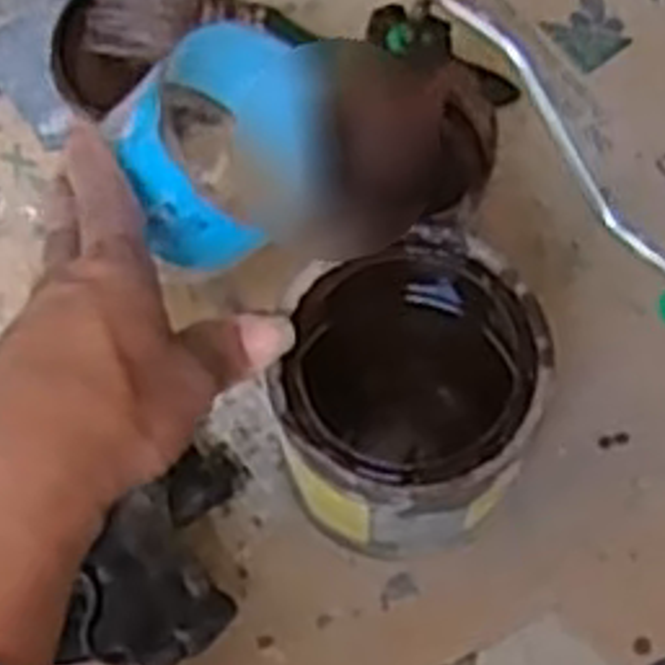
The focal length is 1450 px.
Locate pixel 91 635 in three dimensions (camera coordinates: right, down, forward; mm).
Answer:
(-100, 126, 606)

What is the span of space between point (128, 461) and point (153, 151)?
142 millimetres

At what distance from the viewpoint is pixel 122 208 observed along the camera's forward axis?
535mm

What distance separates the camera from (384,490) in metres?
0.53

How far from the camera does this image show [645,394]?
66.1 cm

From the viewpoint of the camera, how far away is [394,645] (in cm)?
63.4

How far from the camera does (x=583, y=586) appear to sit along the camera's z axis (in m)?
0.64

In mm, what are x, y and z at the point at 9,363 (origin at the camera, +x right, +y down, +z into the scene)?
(-107, 11, 490)

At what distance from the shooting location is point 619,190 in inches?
27.49

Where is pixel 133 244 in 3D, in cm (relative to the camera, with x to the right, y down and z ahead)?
(-6.8, -3.0, 50.8)

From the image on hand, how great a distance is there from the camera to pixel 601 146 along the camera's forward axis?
70.4 cm

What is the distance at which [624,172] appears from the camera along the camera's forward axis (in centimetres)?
70.2

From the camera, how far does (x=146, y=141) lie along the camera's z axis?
54.6 cm
